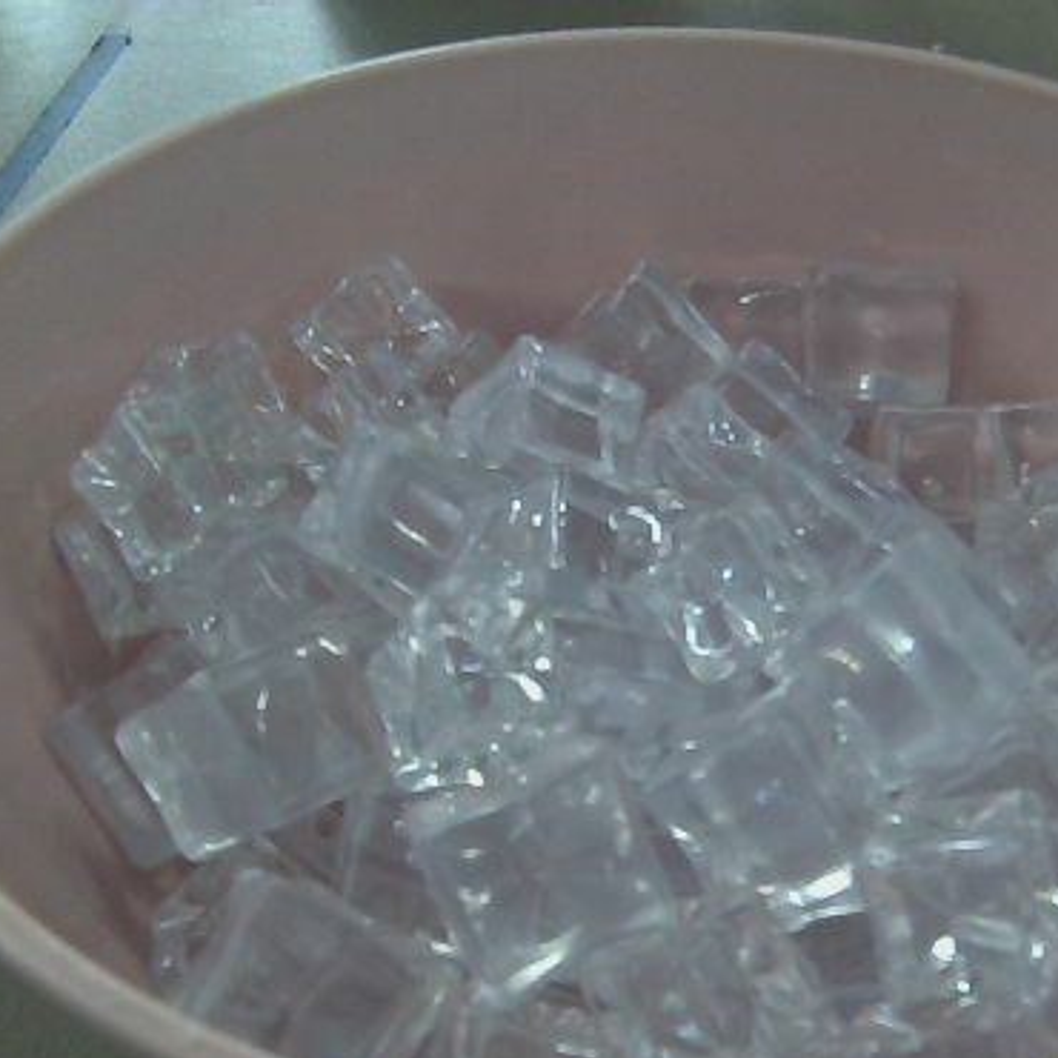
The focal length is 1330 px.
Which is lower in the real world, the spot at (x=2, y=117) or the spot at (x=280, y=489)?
the spot at (x=2, y=117)
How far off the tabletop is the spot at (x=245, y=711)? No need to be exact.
7 centimetres
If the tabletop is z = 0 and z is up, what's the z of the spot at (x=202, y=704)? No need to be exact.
7 centimetres
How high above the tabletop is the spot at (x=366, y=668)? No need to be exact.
7 centimetres
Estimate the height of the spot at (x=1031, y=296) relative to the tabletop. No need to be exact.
7 centimetres
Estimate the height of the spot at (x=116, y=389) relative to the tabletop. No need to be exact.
8 centimetres
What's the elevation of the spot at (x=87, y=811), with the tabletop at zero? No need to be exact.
6 centimetres
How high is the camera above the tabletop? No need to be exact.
19 centimetres
